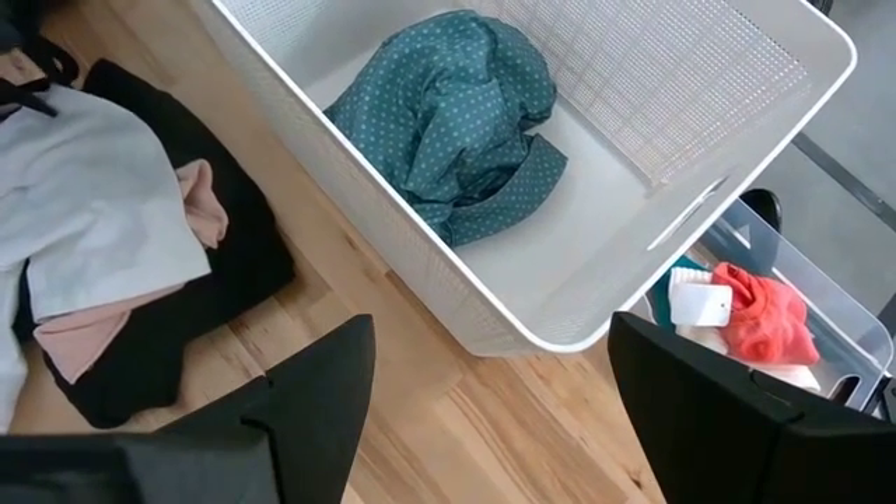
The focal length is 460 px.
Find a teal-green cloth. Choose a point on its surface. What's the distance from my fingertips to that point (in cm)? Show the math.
Where the fingertips would meet: at (501, 328), depth ~ 10.9 cm
Teal-green cloth: at (452, 90), depth ~ 34.6 cm
Forward = object depth - fingertip depth = 34.6 - 10.9 = 23.7 cm
Right of the fingertips ~ -1.4 cm
Down from the fingertips ~ -14.1 cm
Distance = sqrt(forward**2 + right**2 + down**2) = sqrt(23.7**2 + (-1.4)**2 + (-14.1)**2) = 27.6 cm
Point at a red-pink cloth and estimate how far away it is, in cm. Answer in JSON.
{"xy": [766, 335], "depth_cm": 37.2}
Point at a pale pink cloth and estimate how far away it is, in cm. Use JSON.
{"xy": [76, 335], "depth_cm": 32.5}
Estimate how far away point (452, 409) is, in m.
0.394
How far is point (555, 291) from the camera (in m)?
0.433
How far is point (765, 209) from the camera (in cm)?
45.8
